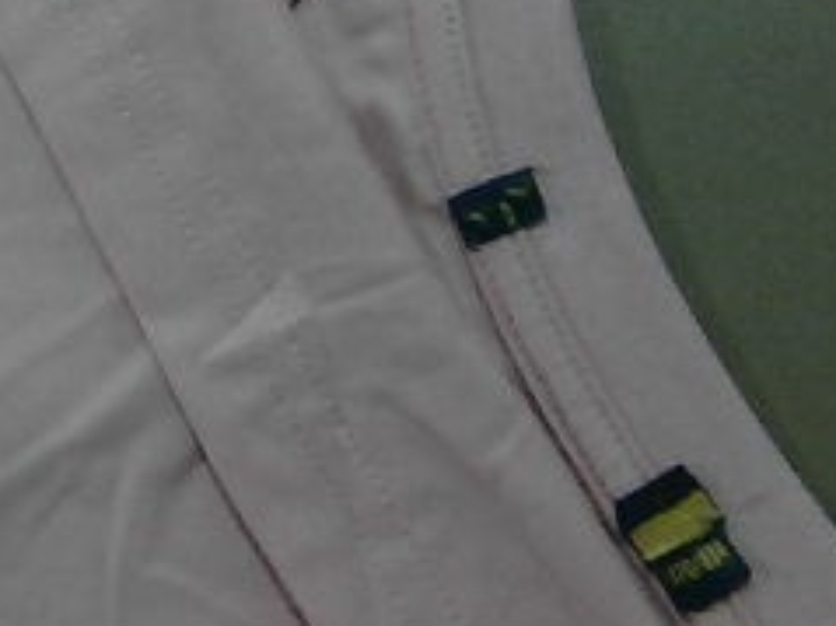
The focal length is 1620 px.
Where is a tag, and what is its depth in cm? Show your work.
Location: (669, 519)
Endpoints: (648, 488), (722, 598)
Apparent size = sqrt((722 - 648)^2 + (598 - 488)^2) = 133 px
Physical size: about 1.7 cm
Distance from the camera = focal length * physical size / apparent size = 1620 * 1.7 / 133 = 20.7 cm
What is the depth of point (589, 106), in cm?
22.8
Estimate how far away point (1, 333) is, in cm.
24.6
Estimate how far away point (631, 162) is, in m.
0.23
